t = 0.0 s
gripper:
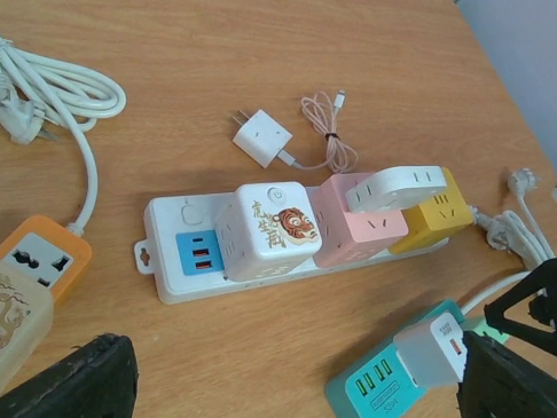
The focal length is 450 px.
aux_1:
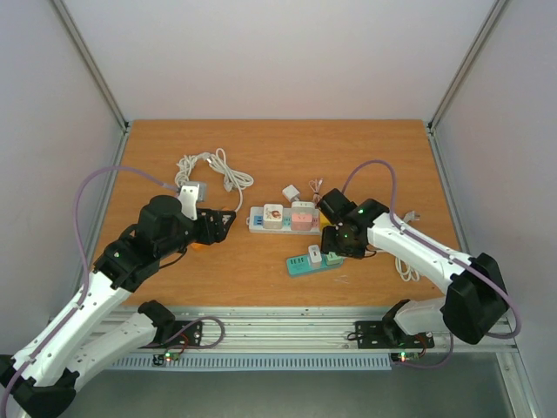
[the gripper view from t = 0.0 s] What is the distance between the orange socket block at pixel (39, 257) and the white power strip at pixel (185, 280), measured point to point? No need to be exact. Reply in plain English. Going straight from the orange socket block at pixel (39, 257) to the white power strip at pixel (185, 280) covers 96 mm.
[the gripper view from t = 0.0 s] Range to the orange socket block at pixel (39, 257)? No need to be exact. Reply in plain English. The camera is separated from the orange socket block at pixel (39, 257) by 294 mm.
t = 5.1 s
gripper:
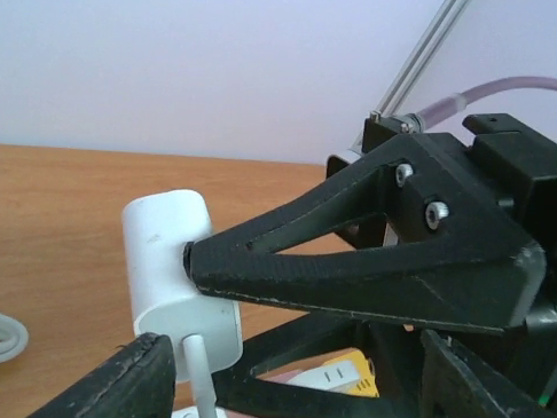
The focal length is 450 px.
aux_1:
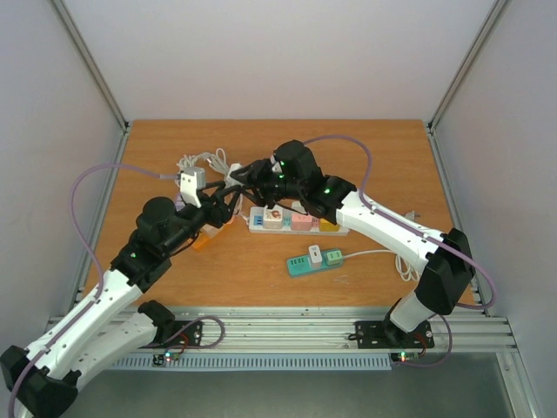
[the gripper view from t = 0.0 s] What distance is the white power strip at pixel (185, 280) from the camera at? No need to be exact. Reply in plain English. The white power strip at pixel (185, 280) lies at roughly 328 mm from the camera.
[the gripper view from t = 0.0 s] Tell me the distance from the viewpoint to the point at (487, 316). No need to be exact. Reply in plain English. Along the camera's viewing axis, the point at (487, 316) is 346 mm out.
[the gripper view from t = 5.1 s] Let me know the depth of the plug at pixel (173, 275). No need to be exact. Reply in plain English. The camera is separated from the plug at pixel (173, 275) by 118 mm.
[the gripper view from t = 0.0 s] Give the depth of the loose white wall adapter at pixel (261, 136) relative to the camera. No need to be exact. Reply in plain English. Seen from the camera, the loose white wall adapter at pixel (261, 136) lies at a depth of 423 mm.
